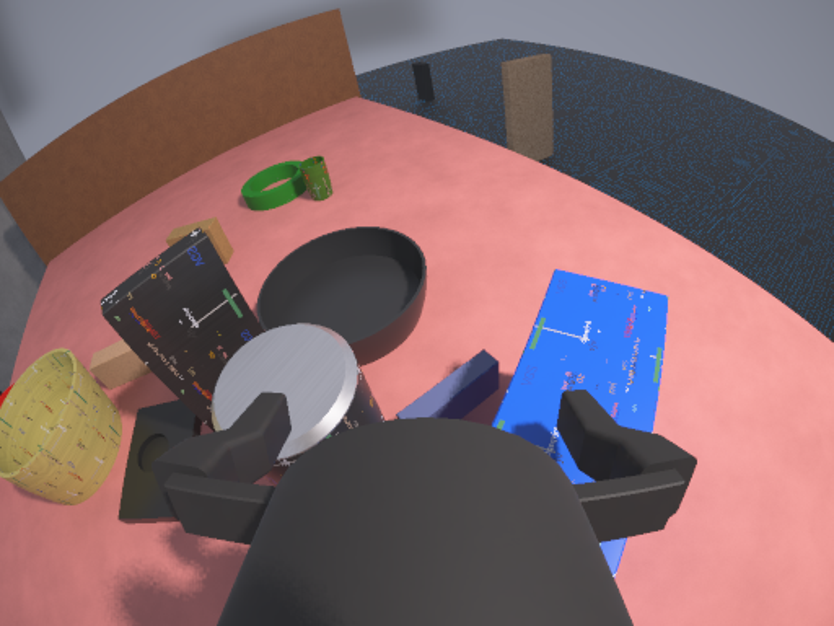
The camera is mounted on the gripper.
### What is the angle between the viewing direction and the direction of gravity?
44 degrees

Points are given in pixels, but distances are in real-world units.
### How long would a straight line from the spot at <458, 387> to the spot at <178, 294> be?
17.5 centimeters

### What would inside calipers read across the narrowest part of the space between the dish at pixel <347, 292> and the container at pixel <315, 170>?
14.3 centimeters

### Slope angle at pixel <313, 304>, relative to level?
0 degrees

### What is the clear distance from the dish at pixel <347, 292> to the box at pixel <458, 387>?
5.8 centimeters

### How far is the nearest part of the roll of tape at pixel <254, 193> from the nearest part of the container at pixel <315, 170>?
2.1 centimeters

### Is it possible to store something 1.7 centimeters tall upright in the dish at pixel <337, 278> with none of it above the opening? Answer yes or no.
yes

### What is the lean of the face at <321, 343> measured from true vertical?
89 degrees

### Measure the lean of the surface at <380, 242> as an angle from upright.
11 degrees

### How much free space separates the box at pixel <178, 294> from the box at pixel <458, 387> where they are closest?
9.9 centimeters

